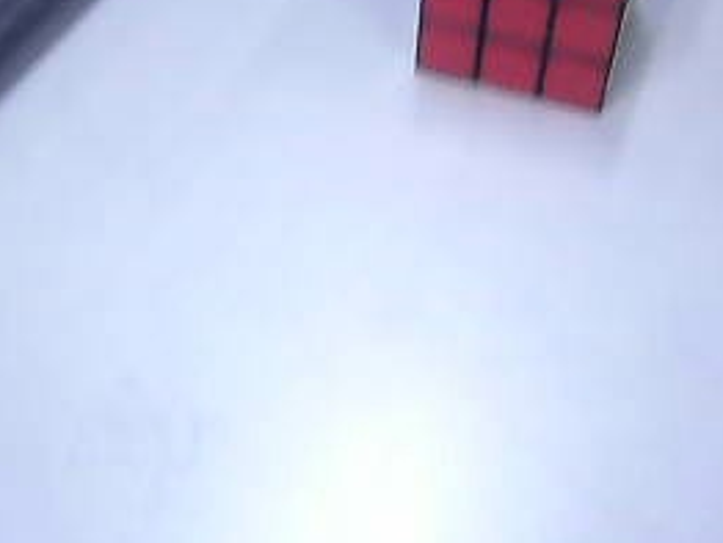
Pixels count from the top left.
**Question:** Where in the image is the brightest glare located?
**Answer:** Near the bottom centre

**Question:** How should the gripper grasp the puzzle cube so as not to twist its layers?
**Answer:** Grip opposite faces squarely and gently

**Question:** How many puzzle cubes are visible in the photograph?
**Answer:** There is one puzzle cube visible.

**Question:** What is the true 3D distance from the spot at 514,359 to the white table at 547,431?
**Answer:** Around 21 mm

